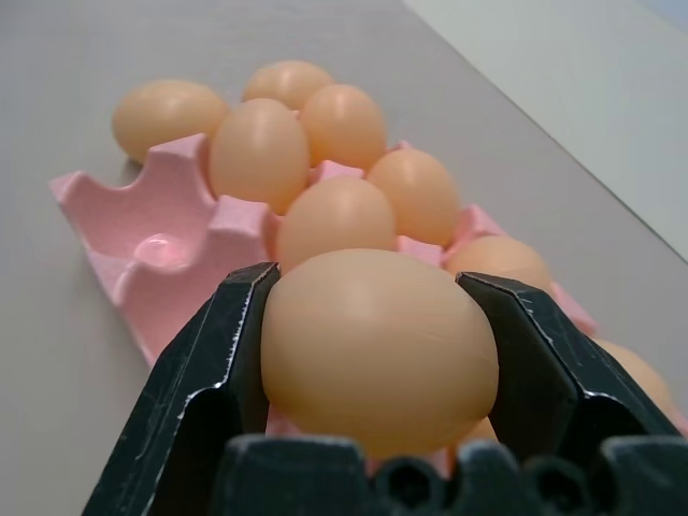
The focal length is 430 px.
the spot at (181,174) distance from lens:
15.7 centimetres
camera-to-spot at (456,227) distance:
17.0 centimetres
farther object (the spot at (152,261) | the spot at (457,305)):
the spot at (152,261)
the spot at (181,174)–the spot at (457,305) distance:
12.0 centimetres
